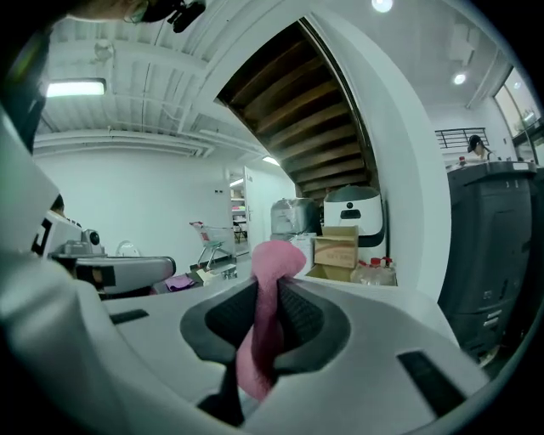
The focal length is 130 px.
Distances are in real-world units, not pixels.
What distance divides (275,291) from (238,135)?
277.6 centimetres

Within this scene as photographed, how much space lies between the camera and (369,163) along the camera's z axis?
5.239 feet

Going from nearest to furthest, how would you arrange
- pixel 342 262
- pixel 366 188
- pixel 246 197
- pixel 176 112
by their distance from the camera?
pixel 342 262 → pixel 366 188 → pixel 176 112 → pixel 246 197

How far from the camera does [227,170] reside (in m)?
2.80

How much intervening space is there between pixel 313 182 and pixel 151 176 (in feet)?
9.46

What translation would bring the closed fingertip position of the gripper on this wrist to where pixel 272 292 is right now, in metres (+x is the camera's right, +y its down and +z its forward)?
(0.009, 0.010, -0.013)

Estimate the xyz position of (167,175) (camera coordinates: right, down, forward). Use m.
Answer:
(-1.818, -0.690, 1.879)

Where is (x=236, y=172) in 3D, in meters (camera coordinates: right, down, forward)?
(-0.794, -1.006, 2.990)

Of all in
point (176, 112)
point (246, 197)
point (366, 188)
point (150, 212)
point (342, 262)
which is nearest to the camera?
point (342, 262)

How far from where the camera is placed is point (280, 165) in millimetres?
2041

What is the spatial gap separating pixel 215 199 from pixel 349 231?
245.8cm

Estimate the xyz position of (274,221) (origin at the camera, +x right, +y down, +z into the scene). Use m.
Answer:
(0.059, 0.090, 1.636)

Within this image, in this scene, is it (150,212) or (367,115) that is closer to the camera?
(367,115)

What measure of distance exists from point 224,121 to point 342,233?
2.07m

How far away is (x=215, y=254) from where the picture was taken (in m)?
2.47

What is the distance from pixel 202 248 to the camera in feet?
7.50

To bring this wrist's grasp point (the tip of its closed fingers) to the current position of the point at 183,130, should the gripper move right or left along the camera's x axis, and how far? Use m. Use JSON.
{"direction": "left", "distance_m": 1.304}

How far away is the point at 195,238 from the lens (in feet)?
7.24

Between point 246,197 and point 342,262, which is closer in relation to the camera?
point 342,262

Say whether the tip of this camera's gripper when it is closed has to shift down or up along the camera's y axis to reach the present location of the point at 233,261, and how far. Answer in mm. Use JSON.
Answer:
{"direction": "down", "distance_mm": 927}

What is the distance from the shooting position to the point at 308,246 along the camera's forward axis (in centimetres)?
95.4

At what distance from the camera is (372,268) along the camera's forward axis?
61.9cm

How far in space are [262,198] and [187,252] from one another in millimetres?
2237

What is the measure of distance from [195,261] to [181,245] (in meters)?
0.39

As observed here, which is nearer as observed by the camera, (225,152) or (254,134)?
(254,134)

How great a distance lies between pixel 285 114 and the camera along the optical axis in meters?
1.30

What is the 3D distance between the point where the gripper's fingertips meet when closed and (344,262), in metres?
0.93
